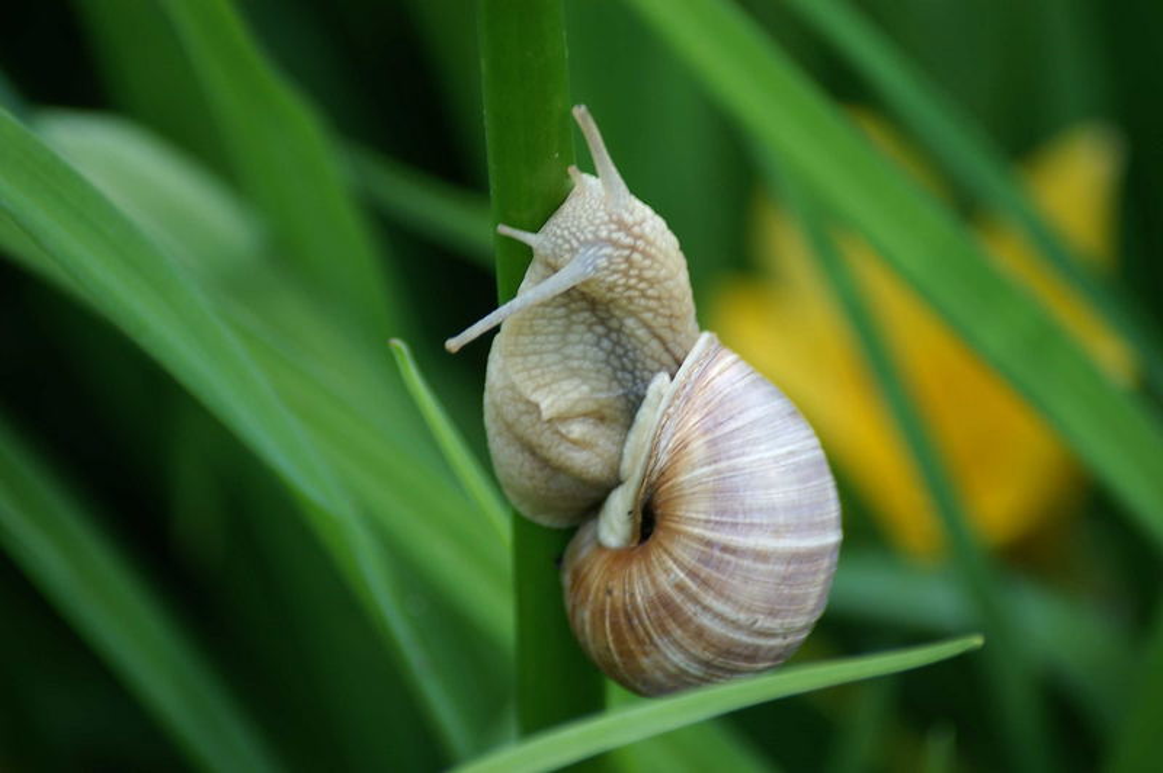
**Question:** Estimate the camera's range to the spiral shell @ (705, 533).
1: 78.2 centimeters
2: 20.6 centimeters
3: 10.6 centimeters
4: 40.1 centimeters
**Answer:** 2

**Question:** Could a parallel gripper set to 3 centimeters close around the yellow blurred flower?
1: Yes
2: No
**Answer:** 2

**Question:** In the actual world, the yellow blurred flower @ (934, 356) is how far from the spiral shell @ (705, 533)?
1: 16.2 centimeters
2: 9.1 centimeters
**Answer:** 1

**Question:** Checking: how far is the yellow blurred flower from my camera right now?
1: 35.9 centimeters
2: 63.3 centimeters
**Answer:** 1

